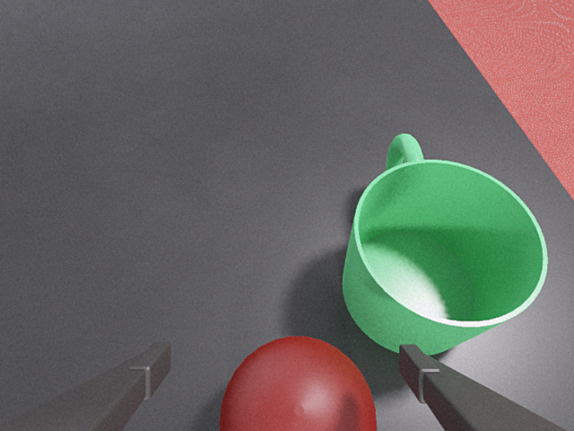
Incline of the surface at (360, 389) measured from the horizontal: 53 deg
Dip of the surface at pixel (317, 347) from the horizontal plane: 51 deg
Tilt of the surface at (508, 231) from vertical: 1 deg
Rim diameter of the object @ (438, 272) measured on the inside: 3 inches
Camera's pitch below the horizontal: 59 deg
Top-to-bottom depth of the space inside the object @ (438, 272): 3 inches
